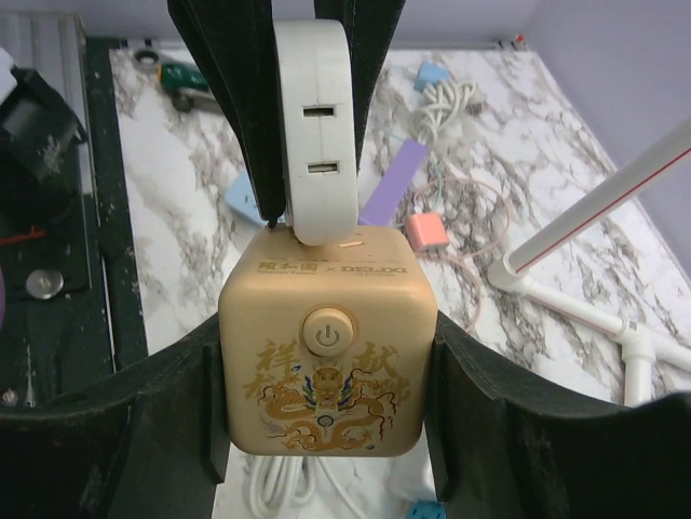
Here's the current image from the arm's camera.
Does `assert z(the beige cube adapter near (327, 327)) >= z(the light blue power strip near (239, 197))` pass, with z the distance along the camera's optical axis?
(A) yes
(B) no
B
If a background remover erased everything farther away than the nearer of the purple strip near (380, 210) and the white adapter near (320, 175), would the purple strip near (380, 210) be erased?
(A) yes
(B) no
A
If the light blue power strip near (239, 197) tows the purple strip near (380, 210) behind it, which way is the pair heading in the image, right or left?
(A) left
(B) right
A
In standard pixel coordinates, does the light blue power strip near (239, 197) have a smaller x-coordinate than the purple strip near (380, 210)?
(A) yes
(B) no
A
